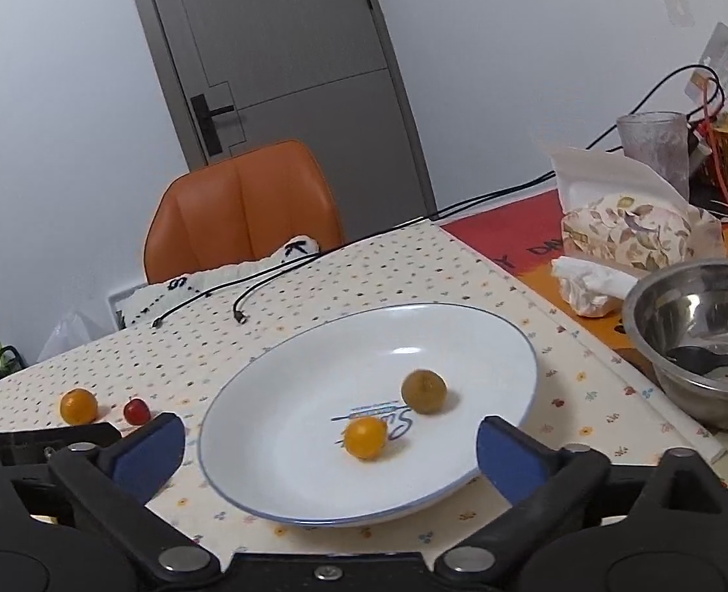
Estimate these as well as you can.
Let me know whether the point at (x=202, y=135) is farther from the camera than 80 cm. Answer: Yes.
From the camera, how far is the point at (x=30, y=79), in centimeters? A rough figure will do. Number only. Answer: 142
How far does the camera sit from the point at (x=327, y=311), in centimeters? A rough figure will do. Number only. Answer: 50
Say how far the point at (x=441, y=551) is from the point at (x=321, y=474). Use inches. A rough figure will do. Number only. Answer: 4
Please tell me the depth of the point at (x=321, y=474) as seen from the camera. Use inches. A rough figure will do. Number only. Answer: 11
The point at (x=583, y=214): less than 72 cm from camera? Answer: Yes.
